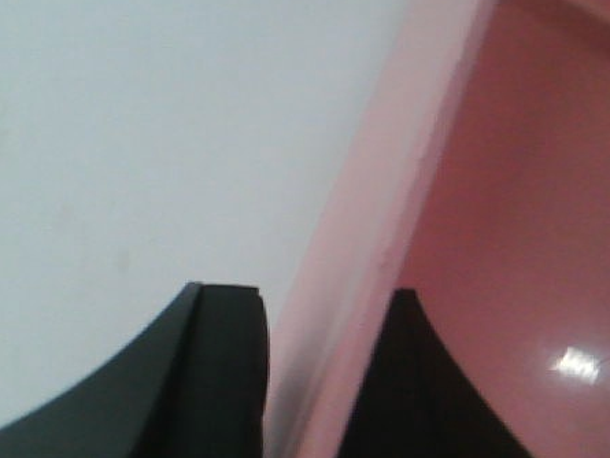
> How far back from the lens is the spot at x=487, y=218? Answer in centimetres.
25 cm
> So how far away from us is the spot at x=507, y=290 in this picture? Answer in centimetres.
24 cm
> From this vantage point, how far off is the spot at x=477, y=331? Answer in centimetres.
24 cm
